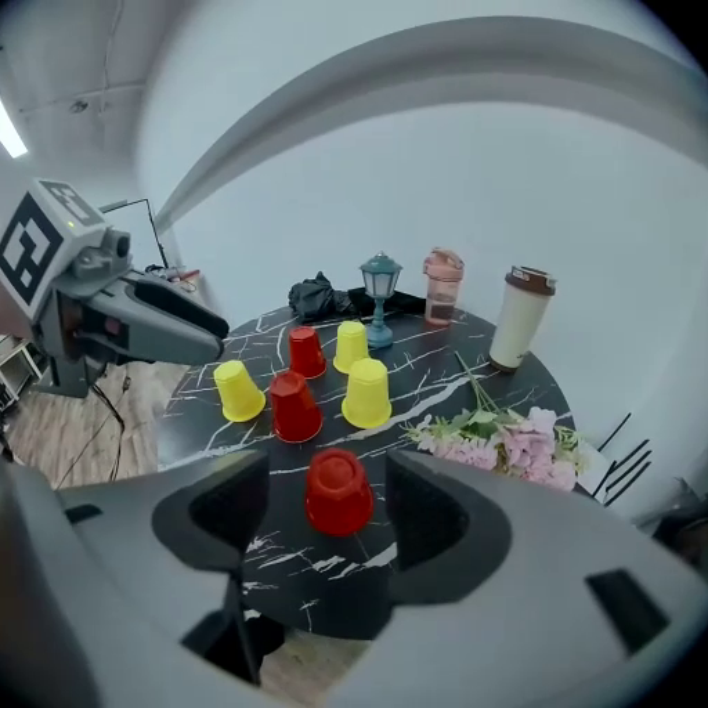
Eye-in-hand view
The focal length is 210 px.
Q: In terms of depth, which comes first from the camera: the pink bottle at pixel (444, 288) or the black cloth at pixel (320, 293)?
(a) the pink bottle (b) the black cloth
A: (a) the pink bottle
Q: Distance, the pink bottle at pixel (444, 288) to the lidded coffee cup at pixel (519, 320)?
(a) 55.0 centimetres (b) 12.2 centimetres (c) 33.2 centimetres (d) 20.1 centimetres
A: (d) 20.1 centimetres
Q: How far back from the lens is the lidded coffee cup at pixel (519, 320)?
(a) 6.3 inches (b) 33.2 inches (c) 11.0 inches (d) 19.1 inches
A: (c) 11.0 inches
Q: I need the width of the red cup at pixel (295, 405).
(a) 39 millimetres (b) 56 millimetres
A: (b) 56 millimetres
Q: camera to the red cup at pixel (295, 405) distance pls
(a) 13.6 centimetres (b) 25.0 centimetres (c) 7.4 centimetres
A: (b) 25.0 centimetres
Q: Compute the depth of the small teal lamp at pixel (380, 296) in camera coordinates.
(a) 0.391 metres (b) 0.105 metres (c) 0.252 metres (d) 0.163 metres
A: (a) 0.391 metres
